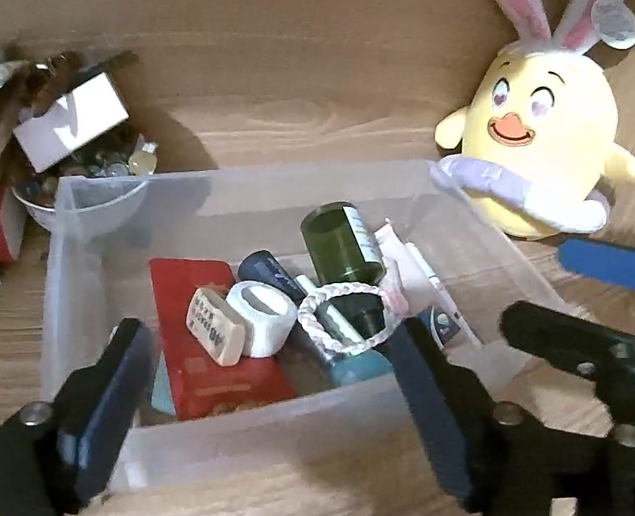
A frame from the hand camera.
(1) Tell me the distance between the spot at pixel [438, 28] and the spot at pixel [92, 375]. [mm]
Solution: 402
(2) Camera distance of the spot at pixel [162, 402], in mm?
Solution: 207
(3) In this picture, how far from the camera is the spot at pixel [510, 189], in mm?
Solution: 326
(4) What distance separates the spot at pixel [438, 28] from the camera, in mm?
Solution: 364
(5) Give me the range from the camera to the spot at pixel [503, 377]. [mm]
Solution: 253
